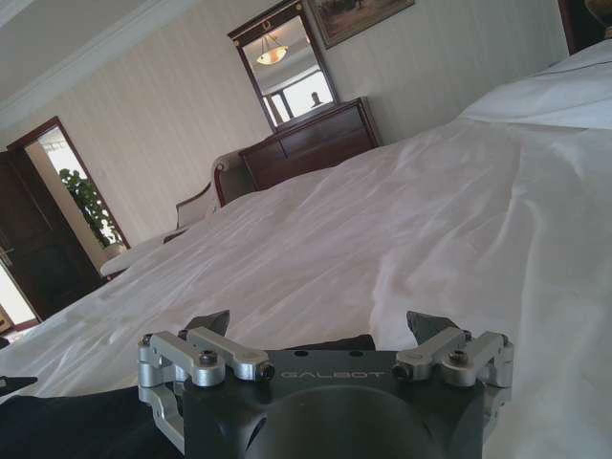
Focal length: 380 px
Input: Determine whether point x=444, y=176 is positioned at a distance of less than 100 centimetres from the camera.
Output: yes
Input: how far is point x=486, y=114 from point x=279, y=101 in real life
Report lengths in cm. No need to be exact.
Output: roughly 261 centimetres
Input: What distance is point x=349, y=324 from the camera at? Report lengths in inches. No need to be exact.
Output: roughly 15 inches
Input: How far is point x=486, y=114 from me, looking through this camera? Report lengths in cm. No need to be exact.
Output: roughly 115 centimetres
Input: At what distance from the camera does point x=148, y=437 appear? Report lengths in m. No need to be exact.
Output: roughly 0.29 metres
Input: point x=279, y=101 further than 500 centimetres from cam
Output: no
